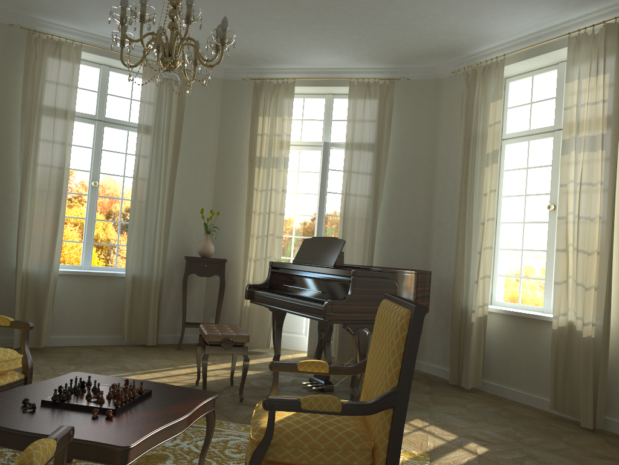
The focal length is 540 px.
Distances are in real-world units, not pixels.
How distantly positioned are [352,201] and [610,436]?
3.50 m

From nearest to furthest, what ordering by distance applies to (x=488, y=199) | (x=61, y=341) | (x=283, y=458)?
(x=283, y=458)
(x=488, y=199)
(x=61, y=341)

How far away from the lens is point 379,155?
640 centimetres

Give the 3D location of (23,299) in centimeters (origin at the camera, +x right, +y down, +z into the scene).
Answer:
(-310, 72, 581)

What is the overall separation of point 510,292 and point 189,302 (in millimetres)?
3893

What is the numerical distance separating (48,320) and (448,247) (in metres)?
4.53

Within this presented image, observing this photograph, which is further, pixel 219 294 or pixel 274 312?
pixel 219 294

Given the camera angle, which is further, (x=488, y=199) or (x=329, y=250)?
(x=488, y=199)

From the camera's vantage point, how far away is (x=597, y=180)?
4.52m

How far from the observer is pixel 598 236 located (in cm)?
445

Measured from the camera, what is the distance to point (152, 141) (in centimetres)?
651

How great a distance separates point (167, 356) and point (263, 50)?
369cm

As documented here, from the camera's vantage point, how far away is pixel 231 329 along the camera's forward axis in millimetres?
4689

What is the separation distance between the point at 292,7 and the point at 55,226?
3.41 metres

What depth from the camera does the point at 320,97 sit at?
714 cm

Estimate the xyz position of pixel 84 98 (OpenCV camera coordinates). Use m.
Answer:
(-2.75, -1.63, 6.54)

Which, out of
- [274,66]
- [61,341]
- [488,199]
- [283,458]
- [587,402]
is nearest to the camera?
[283,458]

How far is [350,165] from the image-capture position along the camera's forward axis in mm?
6436

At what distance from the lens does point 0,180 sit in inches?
228

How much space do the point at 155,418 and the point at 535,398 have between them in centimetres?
393

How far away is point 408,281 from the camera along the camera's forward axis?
4.68 meters

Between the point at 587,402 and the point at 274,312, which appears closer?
the point at 587,402

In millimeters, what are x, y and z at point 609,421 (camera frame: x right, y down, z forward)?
(2472, 1554, 4424)
